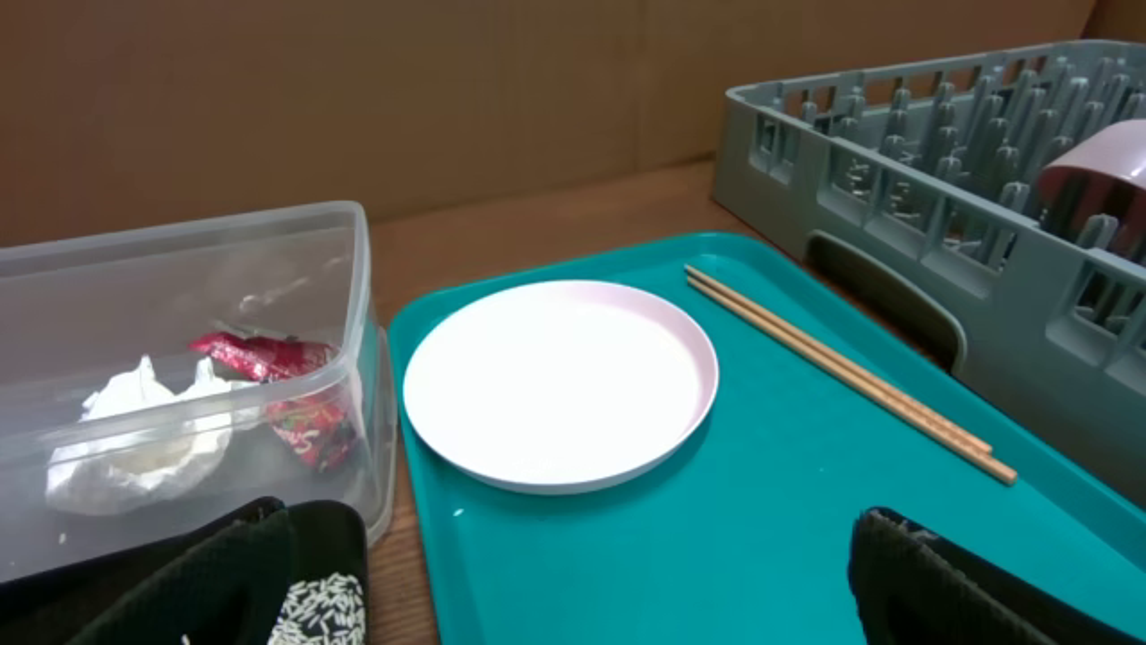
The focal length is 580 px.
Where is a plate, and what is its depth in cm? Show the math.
Pixel: (559, 387)
Edges: (403, 387), (715, 387)
Size in pixels = 715 − 403 = 312 px
Real size ≈ 18.2 cm
Distance from the camera = focal length × real size ÷ size in pixels = 580 × 18.2 ÷ 312 = 33.8 cm
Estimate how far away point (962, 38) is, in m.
0.72
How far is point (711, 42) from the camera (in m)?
0.61
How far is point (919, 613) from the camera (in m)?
0.08
